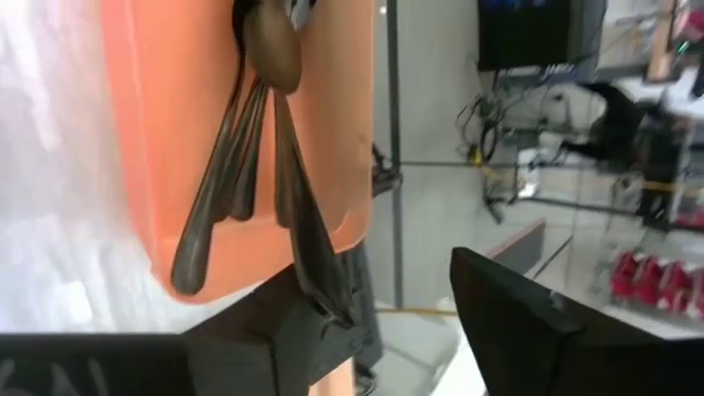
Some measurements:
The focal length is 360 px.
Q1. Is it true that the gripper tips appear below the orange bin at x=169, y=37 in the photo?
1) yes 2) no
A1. 1

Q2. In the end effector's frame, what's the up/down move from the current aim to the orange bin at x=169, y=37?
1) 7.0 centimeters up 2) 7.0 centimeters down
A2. 1

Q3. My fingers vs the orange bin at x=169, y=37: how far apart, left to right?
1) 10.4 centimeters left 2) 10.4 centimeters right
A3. 1

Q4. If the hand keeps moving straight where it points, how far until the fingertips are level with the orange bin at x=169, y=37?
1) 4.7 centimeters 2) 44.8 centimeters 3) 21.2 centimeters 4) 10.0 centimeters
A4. 4

